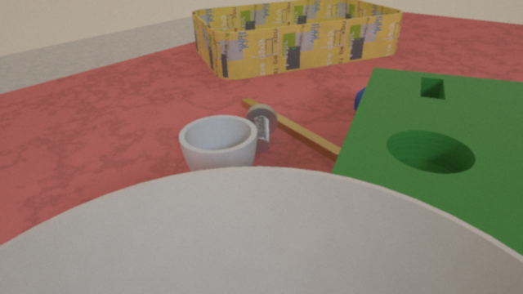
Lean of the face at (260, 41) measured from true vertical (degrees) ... 0 deg
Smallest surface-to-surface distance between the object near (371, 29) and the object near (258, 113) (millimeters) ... 146 mm
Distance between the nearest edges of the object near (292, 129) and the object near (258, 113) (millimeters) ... 6 mm
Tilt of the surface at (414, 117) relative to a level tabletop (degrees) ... 0 deg
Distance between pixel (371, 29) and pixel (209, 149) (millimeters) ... 343 mm
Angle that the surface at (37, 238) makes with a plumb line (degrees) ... 3 deg
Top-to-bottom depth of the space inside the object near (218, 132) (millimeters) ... 35 mm
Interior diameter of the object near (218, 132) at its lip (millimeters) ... 49 mm
